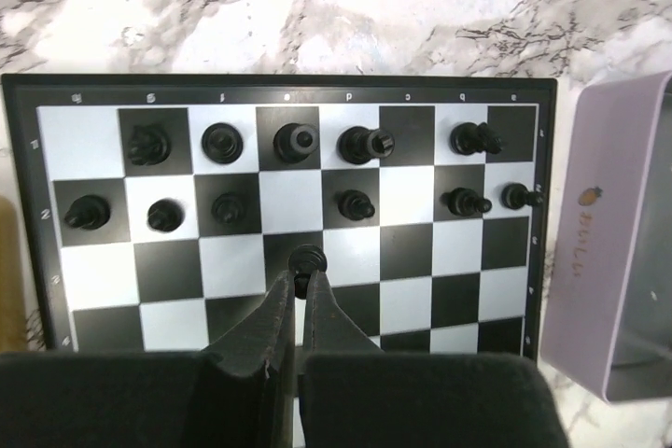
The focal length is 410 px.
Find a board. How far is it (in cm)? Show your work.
Pixel: (434, 271)
Opposite edges: (23, 211), (546, 218)
Size in pixels = sqrt((546 - 23)^2 + (218 - 211)^2) = 523 px
True size: about 27.8 cm
Distance from the camera = focal length * true size / size in pixels = 410 * 27.8 / 523 = 21.8 cm
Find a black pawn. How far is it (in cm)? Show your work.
Pixel: (88, 215)
Opposite edges: (87, 195), (87, 230)
Size in pixels = 230 - 195 = 35 px
True size: about 1.6 cm
Distance from the camera = focal length * true size / size in pixels = 410 * 1.6 / 35 = 18.7 cm
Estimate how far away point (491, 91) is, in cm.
22.1
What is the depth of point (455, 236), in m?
0.232
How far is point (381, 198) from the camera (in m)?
0.218
